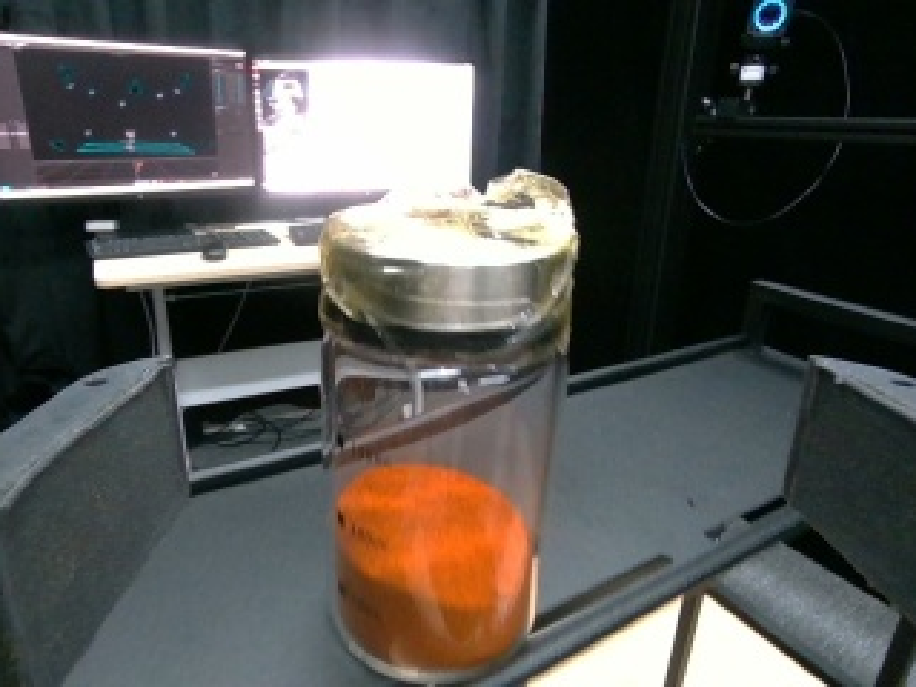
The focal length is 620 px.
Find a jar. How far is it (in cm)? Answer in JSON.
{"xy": [445, 264], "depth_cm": 11.0}
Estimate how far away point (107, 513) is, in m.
0.07
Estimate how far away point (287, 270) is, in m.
1.43
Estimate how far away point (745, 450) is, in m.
0.25
